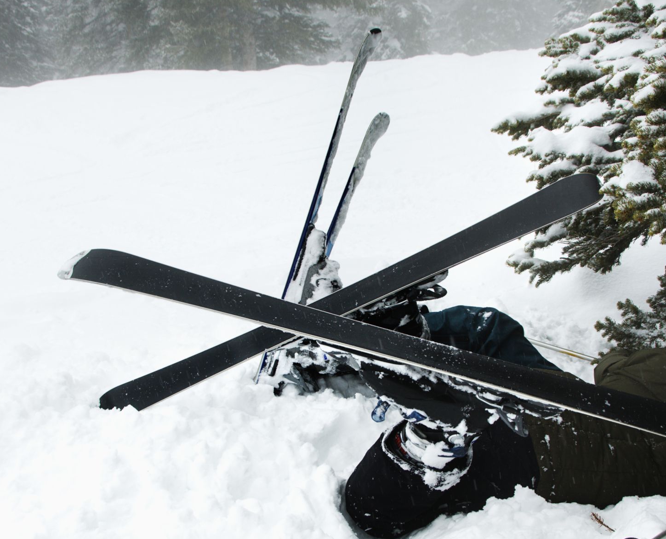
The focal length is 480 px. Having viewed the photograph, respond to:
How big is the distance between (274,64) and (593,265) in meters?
19.5

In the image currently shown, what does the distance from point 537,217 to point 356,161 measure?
3.73ft

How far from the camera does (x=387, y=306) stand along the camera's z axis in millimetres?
1882

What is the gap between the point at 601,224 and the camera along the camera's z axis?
123 inches

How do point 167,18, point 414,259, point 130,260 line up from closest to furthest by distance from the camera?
point 130,260 → point 414,259 → point 167,18

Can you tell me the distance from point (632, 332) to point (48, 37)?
3084cm

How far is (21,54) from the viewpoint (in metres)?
22.5

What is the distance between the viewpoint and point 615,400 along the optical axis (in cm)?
158

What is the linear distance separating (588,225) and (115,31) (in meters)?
21.9

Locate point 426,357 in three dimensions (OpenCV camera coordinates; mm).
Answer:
(299, 280, 1535)

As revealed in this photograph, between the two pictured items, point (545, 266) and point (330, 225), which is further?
point (545, 266)

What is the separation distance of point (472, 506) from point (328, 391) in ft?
3.58

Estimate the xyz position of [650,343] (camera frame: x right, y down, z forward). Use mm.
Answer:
(2065, 483, 3125)

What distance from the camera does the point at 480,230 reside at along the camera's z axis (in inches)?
65.5

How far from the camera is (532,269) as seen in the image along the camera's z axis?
3.57 metres

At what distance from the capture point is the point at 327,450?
252 cm

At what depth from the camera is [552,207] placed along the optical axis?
1627 mm

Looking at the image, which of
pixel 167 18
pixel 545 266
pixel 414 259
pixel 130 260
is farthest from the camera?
pixel 167 18

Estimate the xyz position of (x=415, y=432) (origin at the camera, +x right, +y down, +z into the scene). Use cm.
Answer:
(31, 61, 180)

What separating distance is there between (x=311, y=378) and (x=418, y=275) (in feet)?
4.68

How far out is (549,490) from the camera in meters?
1.95

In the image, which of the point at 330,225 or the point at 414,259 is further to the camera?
the point at 330,225

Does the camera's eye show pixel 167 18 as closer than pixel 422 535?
No
